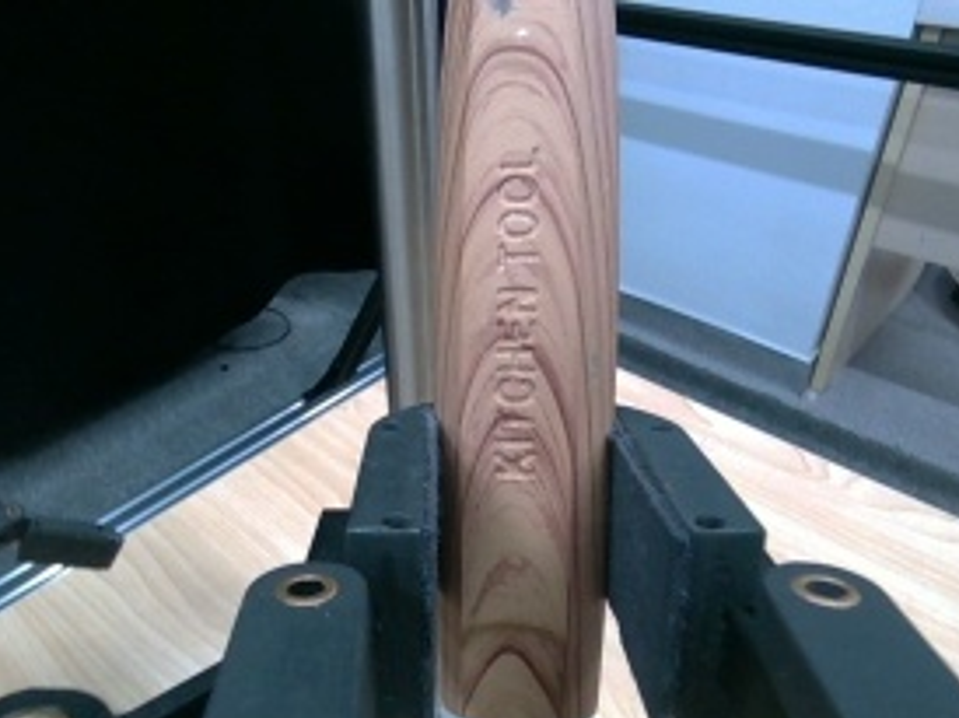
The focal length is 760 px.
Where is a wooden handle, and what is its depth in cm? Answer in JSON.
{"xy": [530, 190], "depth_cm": 9.3}
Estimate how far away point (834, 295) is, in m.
1.372
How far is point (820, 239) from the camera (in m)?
1.336
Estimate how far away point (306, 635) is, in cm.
6.4
